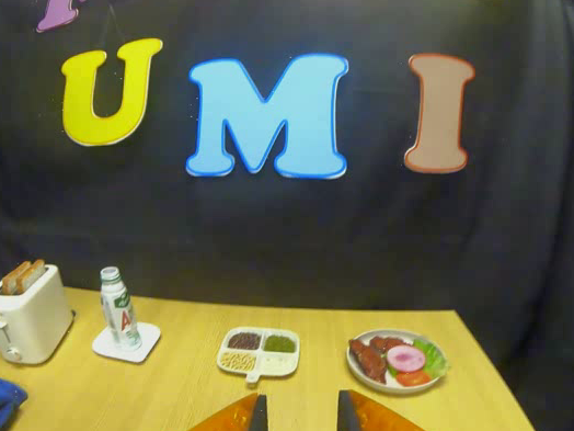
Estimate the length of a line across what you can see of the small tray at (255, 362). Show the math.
True size ≈ 15.7 cm
Edges: (217, 355), (299, 355)
Size in the image = 299 − 217 = 82 px
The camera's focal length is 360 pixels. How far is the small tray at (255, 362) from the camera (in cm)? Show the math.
Depth = focal length × true size / size in the image = 360 × 15.7 / 82 = 68.9 cm
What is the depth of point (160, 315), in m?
0.81
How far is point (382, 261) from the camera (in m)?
0.81
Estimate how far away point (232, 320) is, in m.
0.80
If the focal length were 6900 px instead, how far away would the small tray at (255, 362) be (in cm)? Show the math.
Depth = focal length × true size / size in the image = 6900 × 15.7 / 82 = 1321.1 cm
